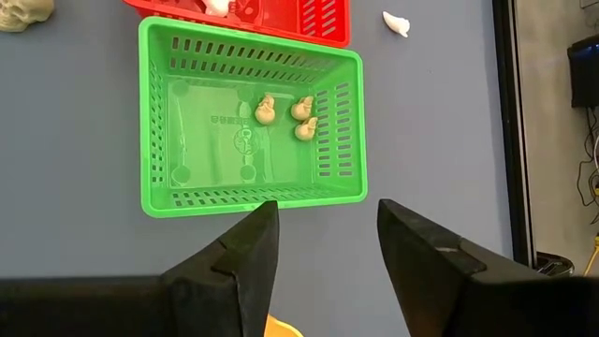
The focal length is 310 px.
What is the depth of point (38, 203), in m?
0.19
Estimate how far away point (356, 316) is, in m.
0.29
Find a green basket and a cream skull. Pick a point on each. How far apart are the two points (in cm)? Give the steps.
Green basket: pixel (223, 163), depth ≈ 23.8 cm
Cream skull: pixel (15, 19), depth ≈ 18.0 cm
Gap across the image ≈ 13.8 cm
Depth gap = 23.8 − 18.0 = 5.8 cm
Total distance = √(gap across the image² + depth gap²) = √(13.8² + 5.8²) = 15.0 cm
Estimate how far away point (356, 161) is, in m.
0.23
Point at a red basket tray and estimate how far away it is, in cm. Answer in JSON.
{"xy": [311, 21], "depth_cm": 25.7}
